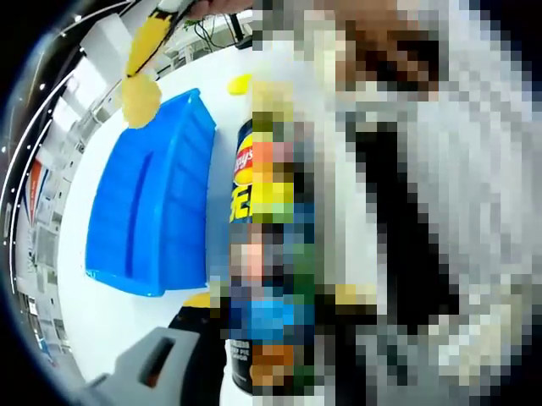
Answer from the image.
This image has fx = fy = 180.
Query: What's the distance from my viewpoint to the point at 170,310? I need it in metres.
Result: About 0.151 m.
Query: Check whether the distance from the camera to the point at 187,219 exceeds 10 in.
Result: Nope.
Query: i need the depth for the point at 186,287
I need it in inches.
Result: About 4.8 in.
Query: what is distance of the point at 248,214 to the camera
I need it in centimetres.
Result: About 10.2 cm.
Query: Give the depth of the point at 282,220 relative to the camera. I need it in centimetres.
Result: About 9.9 cm.
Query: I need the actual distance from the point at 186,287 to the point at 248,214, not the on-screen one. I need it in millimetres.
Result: About 87 mm.
